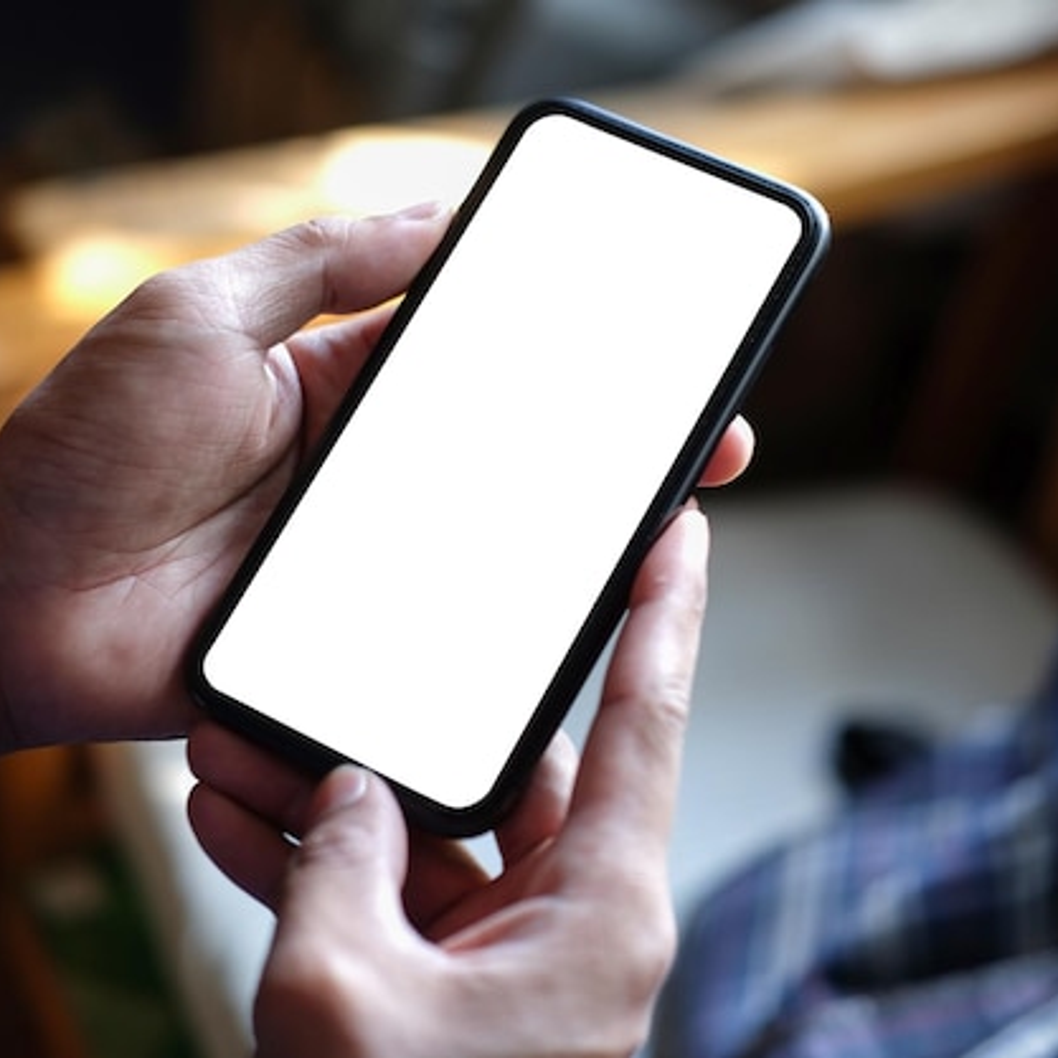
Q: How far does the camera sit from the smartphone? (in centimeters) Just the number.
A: 51.6
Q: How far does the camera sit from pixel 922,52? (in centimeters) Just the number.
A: 76.7
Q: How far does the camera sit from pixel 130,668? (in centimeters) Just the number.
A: 51.5
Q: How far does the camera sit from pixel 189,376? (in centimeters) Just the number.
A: 50.7
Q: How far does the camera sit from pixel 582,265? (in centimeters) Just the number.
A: 51.9
